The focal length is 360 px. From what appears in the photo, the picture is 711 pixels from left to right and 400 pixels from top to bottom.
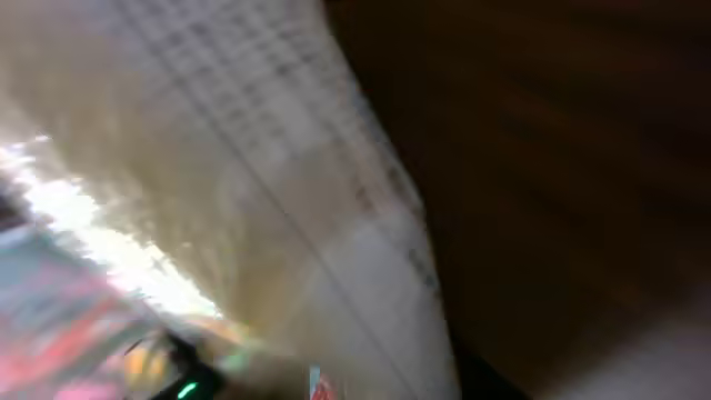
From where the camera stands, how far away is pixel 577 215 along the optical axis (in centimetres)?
9.4

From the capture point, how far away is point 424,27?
108 mm

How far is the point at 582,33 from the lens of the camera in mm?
81

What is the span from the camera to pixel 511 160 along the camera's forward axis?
0.102 meters

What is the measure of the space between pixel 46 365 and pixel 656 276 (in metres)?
1.092

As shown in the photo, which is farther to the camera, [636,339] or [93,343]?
[93,343]

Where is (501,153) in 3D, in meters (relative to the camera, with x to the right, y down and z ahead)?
(0.043, -0.013, 0.104)

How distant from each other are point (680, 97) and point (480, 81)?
4.4cm

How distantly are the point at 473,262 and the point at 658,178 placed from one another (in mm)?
57

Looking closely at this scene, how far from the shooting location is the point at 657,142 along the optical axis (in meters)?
0.078

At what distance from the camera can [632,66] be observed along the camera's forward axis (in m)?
0.076

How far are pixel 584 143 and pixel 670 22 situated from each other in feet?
0.092

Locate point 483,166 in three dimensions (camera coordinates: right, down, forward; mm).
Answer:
(40, -10, 109)

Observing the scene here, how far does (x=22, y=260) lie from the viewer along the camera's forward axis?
2.318ft

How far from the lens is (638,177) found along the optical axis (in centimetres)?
8.2

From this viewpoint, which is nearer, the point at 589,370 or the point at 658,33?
the point at 658,33

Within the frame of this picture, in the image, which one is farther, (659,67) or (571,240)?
(571,240)
